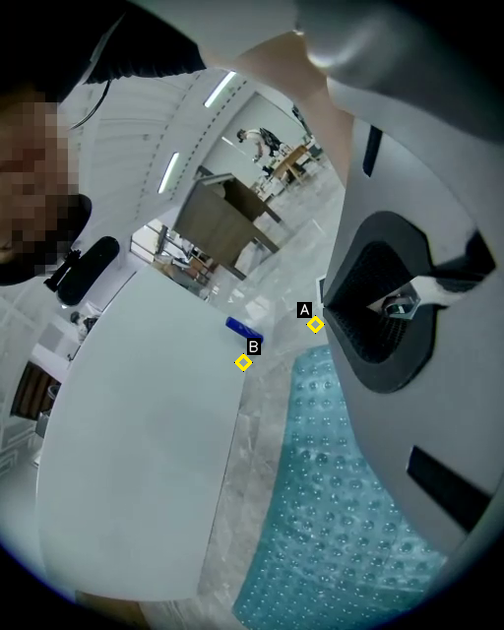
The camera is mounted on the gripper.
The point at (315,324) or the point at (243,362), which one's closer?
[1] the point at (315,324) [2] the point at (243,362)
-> [1]
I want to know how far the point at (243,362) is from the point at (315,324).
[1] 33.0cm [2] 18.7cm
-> [1]
